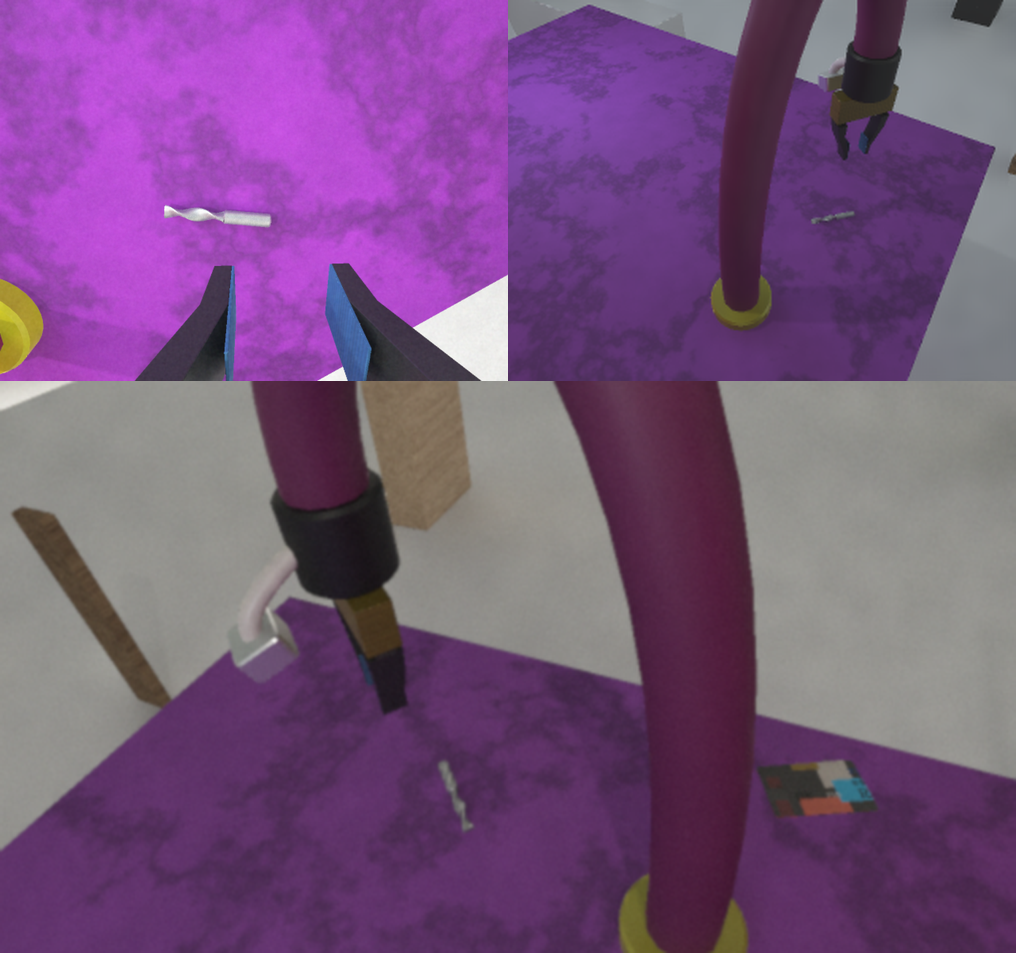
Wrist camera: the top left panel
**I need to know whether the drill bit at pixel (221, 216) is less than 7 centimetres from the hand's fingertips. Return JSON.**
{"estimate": false}

